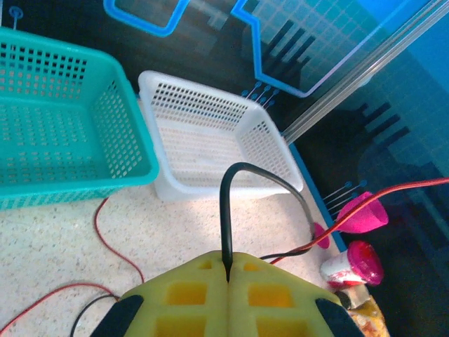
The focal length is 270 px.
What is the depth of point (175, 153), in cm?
57.5
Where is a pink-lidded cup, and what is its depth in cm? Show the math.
Location: (358, 266)
Endpoints: (332, 287), (376, 255)
Size in pixels = sqrt((376 - 332)^2 + (287 - 255)^2) = 54 px
Physical size: about 12.3 cm
Distance from the camera = focal length * physical size / size in pixels = 270 * 12.3 / 54 = 61.5 cm
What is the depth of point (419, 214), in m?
0.655
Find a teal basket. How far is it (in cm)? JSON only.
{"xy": [75, 140], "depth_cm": 45.7}
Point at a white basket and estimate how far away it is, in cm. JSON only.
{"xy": [206, 129], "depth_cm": 67.3}
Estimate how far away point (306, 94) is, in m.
0.825
